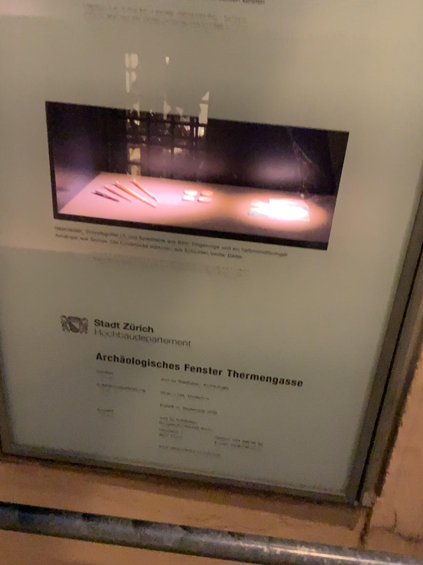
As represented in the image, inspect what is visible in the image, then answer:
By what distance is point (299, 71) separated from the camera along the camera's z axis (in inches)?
24.6

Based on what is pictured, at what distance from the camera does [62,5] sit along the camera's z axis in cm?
63

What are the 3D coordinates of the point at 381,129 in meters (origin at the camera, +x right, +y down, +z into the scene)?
(0.20, -0.18, 0.64)

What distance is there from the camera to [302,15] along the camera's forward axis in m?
0.60

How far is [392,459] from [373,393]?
0.15 metres

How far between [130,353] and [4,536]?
52cm

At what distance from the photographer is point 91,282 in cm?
79

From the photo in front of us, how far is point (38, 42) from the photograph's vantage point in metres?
0.65

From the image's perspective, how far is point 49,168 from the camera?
0.72m

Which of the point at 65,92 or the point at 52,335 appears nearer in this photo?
the point at 65,92

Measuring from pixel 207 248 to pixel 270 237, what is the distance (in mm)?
85

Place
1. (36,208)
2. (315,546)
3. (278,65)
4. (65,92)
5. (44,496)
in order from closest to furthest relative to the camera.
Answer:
(278,65), (65,92), (36,208), (315,546), (44,496)

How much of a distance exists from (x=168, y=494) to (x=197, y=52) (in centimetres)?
72

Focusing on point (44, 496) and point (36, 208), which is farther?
point (44, 496)

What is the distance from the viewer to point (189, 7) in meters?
0.61

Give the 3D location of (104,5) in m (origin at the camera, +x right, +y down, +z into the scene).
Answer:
(-0.12, -0.31, 0.62)

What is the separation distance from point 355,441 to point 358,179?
16.3 inches

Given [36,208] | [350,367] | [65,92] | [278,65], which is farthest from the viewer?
[350,367]

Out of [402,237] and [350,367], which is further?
[350,367]

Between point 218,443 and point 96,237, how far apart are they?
1.28 feet

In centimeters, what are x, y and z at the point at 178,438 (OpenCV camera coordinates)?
(-5, 25, 91)

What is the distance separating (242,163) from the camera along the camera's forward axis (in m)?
0.92

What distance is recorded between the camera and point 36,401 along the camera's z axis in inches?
36.0
